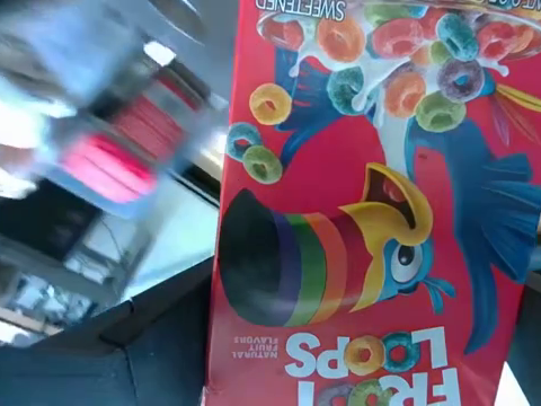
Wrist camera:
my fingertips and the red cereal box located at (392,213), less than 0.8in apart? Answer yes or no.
No.

